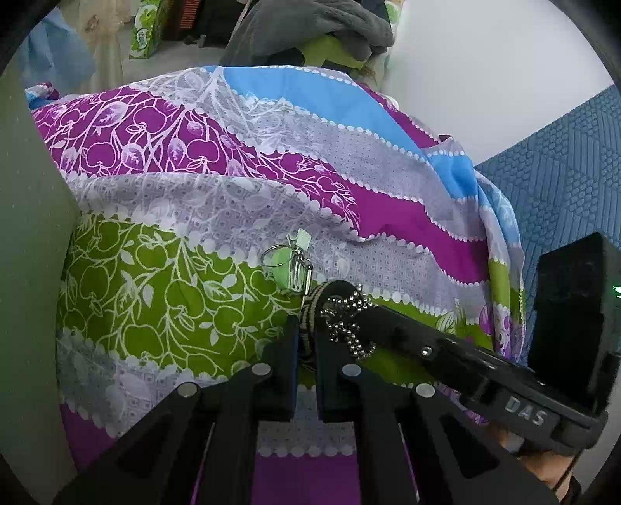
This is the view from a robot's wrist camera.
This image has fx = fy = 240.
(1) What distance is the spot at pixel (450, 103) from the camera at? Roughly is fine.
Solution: 374 mm
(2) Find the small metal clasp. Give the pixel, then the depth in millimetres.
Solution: (308, 278), 136 mm
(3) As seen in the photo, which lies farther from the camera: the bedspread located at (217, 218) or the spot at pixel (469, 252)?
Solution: the spot at pixel (469, 252)
